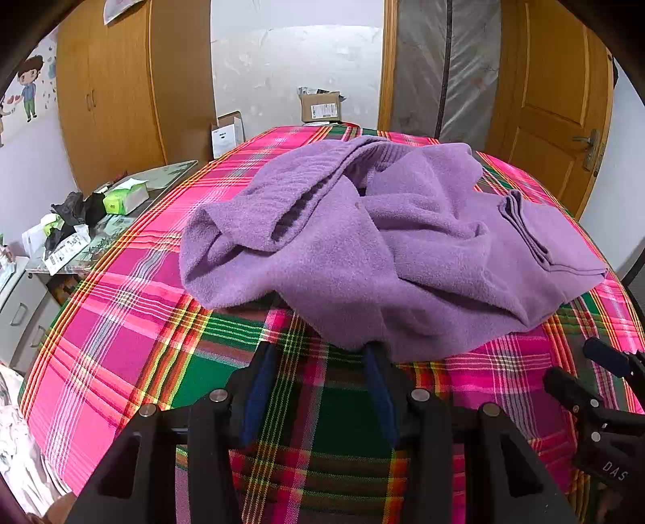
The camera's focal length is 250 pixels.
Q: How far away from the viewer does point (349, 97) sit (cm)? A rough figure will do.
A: I'd say 106 centimeters.
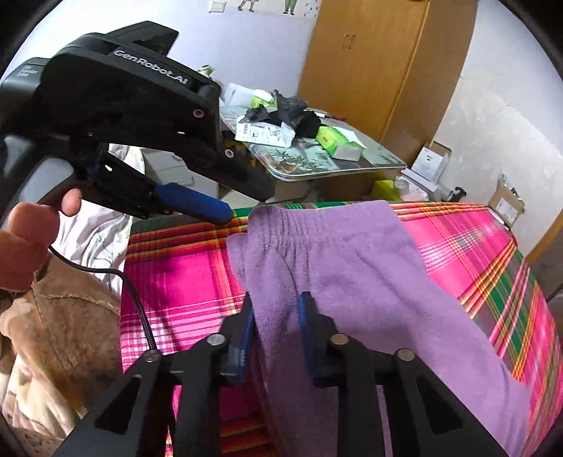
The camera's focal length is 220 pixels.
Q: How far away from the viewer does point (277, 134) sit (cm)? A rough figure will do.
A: I'd say 58 centimeters.
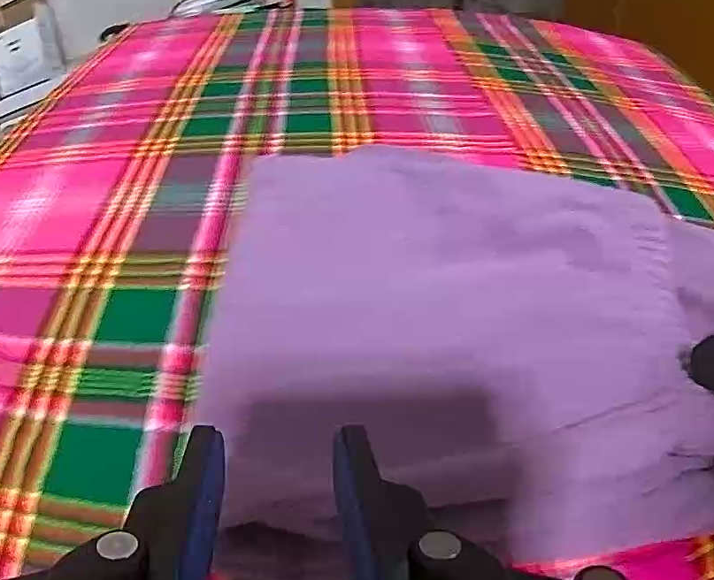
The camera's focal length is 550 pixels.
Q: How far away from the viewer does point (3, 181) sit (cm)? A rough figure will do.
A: I'd say 32 centimeters.
